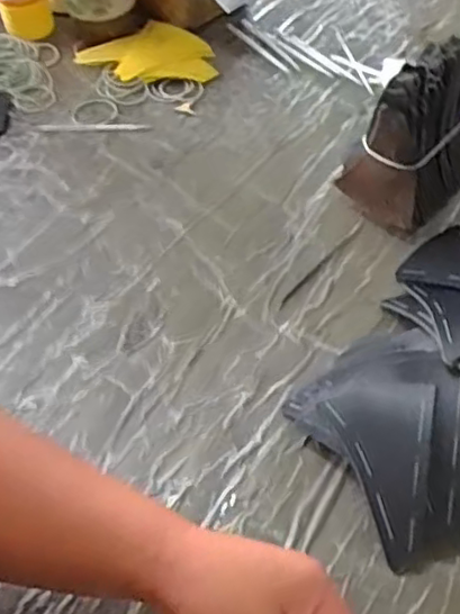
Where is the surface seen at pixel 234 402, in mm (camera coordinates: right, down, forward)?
(4, 72, 553)

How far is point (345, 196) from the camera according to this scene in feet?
2.15

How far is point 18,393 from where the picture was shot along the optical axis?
567 mm

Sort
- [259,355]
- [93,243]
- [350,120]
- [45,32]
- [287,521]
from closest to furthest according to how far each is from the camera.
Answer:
[287,521]
[259,355]
[93,243]
[350,120]
[45,32]

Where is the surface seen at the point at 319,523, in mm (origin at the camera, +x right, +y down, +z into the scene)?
(62, 147, 495)

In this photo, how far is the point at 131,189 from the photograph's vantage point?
680 mm

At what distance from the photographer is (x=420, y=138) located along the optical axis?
577 millimetres

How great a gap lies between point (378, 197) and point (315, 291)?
4.30 inches

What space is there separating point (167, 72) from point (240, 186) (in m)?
0.17

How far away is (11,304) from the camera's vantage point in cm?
60.9

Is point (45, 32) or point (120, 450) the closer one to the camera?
point (120, 450)

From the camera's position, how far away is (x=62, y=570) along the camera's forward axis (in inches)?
16.00

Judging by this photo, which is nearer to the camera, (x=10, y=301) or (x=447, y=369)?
(x=447, y=369)

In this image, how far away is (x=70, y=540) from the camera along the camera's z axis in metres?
0.40

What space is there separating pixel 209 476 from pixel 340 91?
44.6 cm

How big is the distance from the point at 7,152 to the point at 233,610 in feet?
1.64

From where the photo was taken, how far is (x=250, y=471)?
52.4 cm

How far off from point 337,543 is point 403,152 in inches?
12.45

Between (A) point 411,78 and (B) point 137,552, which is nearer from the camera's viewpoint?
(B) point 137,552

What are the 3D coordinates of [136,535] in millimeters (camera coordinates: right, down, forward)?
(-48, 120, 395)

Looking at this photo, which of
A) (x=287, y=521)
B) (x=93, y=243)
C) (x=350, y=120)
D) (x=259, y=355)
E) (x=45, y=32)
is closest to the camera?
(x=287, y=521)

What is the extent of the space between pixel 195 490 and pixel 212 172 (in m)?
0.32

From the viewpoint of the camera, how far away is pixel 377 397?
0.51 m
